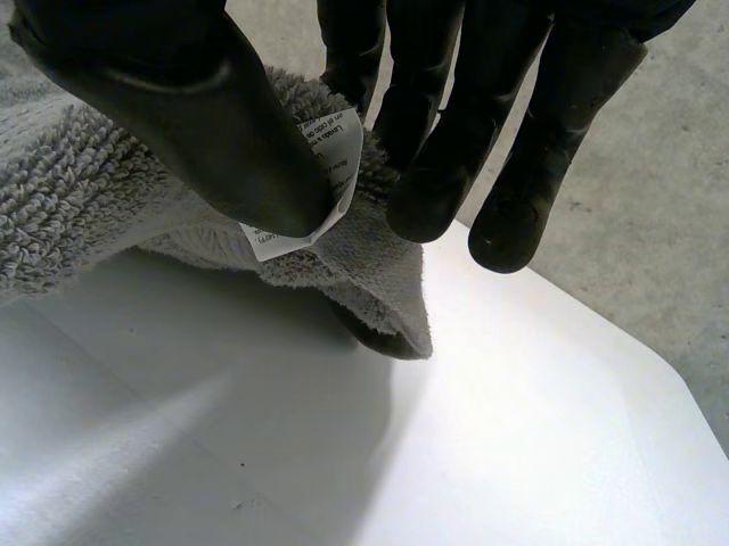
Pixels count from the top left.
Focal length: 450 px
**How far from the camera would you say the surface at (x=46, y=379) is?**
0.17 m

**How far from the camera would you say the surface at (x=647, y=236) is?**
0.58 m

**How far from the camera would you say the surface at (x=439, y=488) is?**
0.22 m

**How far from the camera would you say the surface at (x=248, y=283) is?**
0.29 m

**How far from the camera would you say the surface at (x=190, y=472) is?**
0.17 m

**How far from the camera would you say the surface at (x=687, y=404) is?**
0.51 m

